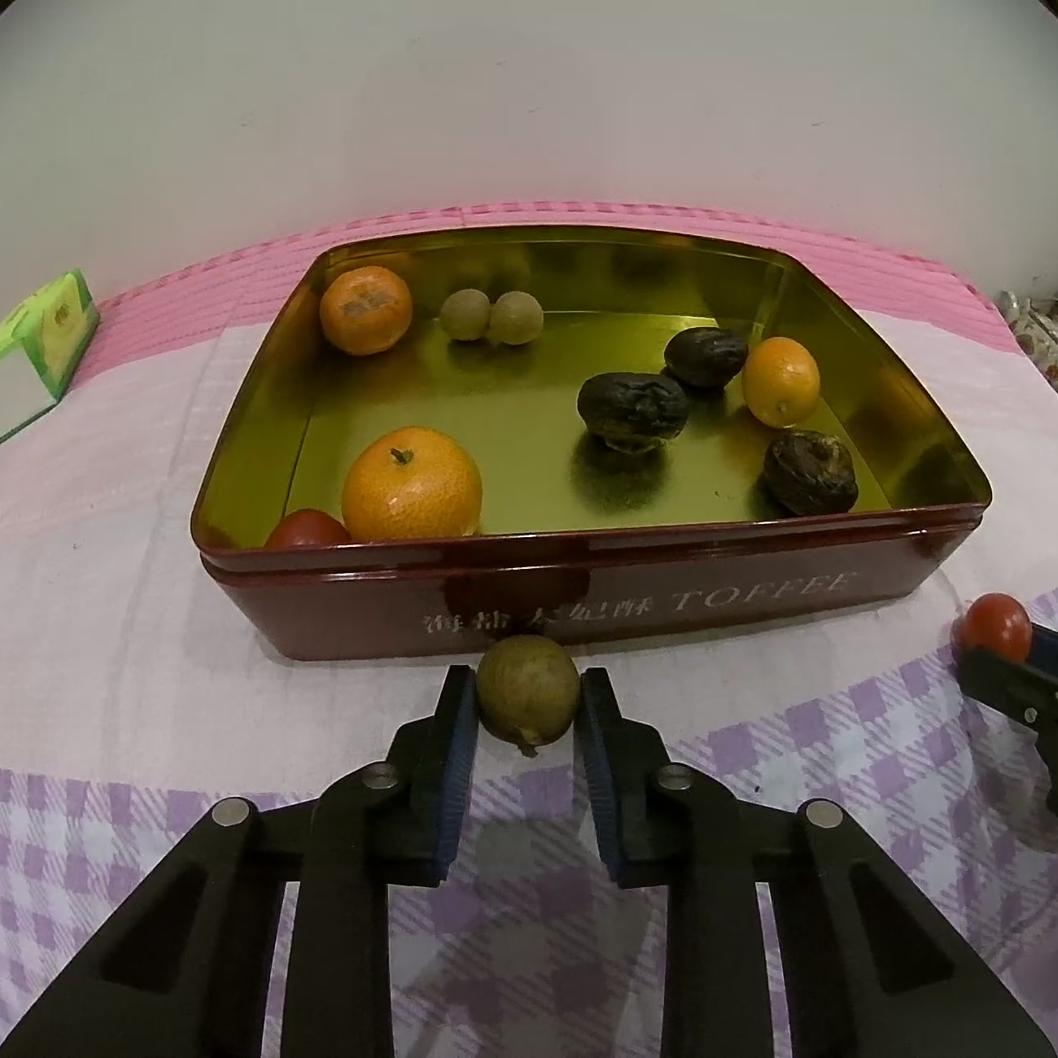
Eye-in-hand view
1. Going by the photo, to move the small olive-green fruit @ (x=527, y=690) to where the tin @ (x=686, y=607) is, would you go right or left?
right
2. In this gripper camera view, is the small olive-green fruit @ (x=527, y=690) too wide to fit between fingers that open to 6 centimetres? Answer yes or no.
no
